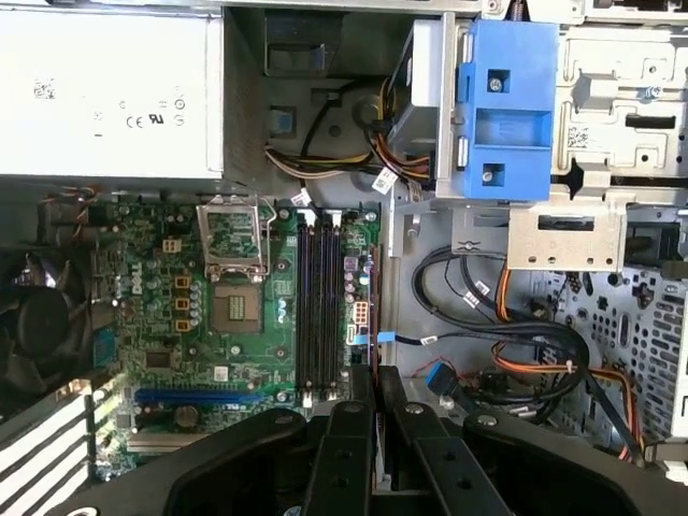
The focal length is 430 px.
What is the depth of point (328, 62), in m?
0.21
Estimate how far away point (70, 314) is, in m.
0.28
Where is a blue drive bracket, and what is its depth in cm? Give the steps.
Position in the image: (507, 85)
Edges: (500, 199), (510, 22)
Span in the image = √((510 − 500)² + (199 − 22)²) = 177 px
Actual span ≈ 8.2 cm
Distance from the camera = focal length × actual span / span in the image = 430 × 8.2 / 177 = 19.9 cm
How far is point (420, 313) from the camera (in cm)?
37.9
